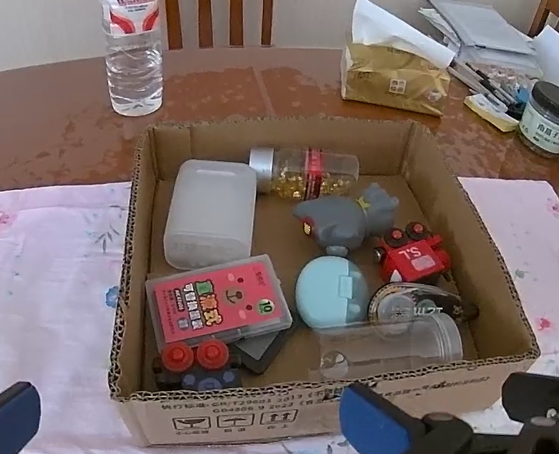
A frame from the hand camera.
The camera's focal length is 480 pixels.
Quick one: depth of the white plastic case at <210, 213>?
33.4 centimetres
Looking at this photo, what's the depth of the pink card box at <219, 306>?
30.2 centimetres
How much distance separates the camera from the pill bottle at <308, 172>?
38.5 centimetres
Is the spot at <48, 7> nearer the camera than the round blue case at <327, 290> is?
no
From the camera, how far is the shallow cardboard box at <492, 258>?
31.2 centimetres
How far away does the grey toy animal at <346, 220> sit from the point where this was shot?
34.5 centimetres
